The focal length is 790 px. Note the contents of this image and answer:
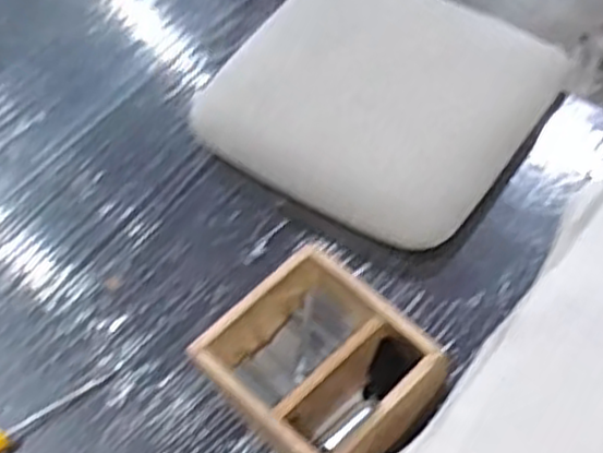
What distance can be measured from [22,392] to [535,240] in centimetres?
67.8

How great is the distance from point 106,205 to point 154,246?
0.326 feet

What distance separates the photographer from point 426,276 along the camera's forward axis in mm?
1041

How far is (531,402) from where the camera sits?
70.3 cm

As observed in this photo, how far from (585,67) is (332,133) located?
3.168 feet

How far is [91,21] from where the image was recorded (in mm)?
1411

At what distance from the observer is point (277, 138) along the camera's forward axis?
3.724ft

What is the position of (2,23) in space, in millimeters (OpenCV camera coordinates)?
(-453, -310, 1426)

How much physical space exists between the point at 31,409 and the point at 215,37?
0.647 meters

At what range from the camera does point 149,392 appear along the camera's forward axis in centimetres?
101.6

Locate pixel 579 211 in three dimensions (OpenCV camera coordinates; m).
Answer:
(0.322, -0.020, 0.888)

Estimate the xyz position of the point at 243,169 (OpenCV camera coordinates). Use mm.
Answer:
(-73, -75, 1161)

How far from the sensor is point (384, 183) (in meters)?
1.057

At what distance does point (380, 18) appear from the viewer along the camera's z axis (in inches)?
45.80

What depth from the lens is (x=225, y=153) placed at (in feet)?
3.838

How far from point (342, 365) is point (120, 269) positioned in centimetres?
39.3

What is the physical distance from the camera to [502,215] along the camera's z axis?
1078mm

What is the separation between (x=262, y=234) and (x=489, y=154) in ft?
1.062
